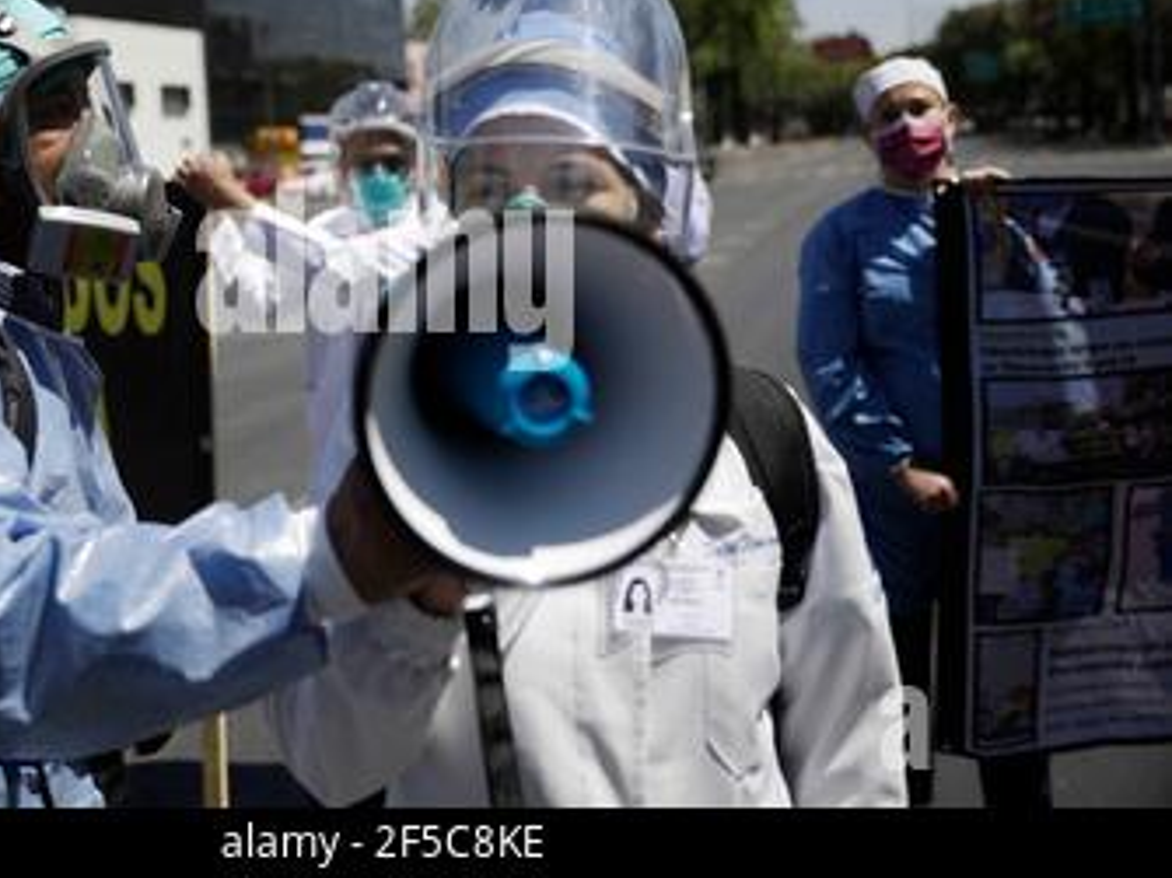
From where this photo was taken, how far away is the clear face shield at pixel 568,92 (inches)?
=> Approximately 65 in.
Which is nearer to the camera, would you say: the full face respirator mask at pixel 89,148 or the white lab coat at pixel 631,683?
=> The white lab coat.
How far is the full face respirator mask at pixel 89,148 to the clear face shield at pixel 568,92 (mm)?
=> Approximately 482 mm.
